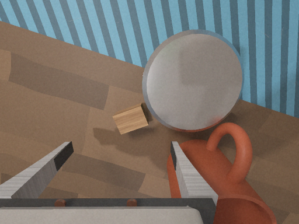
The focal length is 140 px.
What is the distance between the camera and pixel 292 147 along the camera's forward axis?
0.554 feet

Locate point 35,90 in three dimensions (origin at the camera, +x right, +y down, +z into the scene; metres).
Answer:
(-0.123, -0.024, 0.156)

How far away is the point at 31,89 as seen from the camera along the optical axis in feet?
0.510

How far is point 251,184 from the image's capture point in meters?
0.185

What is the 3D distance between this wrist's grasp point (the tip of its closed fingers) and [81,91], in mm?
76

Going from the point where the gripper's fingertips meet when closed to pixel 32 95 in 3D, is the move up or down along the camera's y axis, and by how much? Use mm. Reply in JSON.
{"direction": "up", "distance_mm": 50}

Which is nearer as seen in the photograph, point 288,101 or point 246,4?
point 246,4

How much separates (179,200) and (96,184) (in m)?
0.152

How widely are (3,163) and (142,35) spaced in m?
0.230

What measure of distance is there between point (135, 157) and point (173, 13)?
0.160 metres

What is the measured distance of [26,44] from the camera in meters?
0.143

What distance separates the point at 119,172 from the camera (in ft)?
0.601

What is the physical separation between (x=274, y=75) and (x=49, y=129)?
252mm

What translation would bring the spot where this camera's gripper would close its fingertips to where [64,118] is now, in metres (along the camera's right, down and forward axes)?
(-0.071, -0.024, 0.031)

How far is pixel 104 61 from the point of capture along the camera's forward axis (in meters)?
0.146

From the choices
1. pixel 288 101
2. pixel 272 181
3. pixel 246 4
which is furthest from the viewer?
pixel 272 181

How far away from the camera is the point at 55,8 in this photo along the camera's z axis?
13.4 centimetres

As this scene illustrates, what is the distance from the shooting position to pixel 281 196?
0.189 m

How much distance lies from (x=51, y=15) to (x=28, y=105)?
0.321ft

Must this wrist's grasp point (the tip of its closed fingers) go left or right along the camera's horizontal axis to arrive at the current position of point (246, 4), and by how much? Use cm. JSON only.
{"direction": "right", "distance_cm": 11.4}

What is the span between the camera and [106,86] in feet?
0.503

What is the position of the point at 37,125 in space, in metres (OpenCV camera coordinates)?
(-0.130, 0.015, 0.167)

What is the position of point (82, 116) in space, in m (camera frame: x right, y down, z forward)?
(-0.076, 0.006, 0.163)

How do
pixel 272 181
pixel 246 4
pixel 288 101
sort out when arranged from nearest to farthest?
1. pixel 246 4
2. pixel 288 101
3. pixel 272 181

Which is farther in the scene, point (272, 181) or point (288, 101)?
point (272, 181)

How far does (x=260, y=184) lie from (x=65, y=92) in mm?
262
